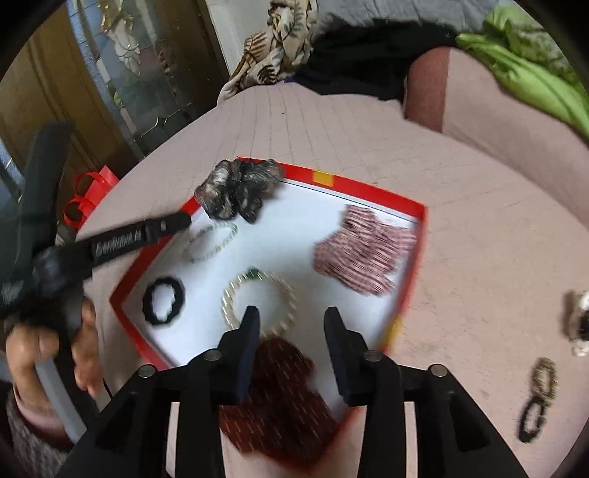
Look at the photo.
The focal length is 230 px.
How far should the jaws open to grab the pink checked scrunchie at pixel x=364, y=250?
6.5 centimeters
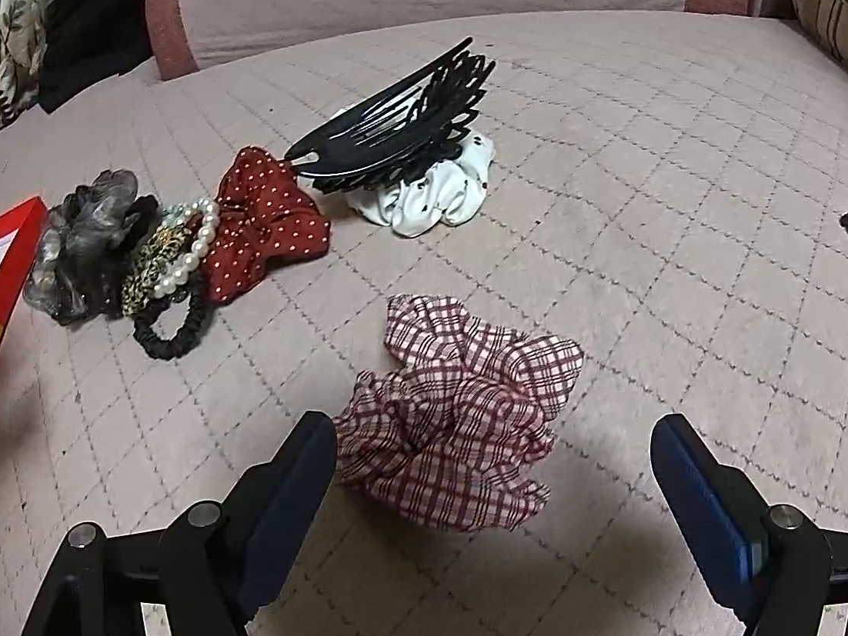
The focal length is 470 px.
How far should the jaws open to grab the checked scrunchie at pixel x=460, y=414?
6.8 centimeters
